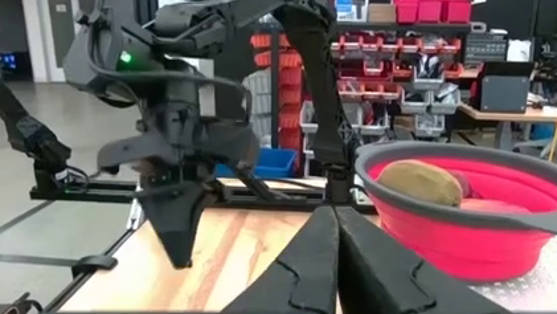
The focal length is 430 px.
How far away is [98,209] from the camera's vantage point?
119.93 inches

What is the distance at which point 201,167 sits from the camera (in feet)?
1.362

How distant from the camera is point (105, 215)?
294.9 centimetres

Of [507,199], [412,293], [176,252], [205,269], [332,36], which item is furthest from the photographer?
[332,36]

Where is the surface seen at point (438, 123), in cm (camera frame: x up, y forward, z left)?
(19.1, 243.3, -92.2)

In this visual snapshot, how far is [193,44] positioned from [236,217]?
464mm

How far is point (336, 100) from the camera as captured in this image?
29.56 inches

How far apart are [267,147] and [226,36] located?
268.6 centimetres

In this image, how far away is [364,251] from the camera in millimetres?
78

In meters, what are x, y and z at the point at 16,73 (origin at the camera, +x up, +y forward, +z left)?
(1.067, 5.514, 3.345)

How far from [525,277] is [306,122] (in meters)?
2.390

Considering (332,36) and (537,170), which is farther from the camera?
(332,36)

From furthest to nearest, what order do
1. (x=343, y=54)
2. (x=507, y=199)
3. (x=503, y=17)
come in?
(x=503, y=17), (x=343, y=54), (x=507, y=199)

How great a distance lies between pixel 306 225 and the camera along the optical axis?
0.301 feet

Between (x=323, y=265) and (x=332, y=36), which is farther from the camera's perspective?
(x=332, y=36)

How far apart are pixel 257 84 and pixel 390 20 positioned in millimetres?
1110

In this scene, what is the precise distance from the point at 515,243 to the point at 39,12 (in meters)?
6.237

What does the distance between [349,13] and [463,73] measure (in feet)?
2.464

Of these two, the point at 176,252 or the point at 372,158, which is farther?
the point at 372,158

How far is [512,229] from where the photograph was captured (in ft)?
1.005

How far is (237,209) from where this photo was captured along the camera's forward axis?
2.818 ft

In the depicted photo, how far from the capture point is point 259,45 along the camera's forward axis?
10.113 feet

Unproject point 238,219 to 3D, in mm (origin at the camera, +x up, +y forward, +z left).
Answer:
(-118, 817, 75)
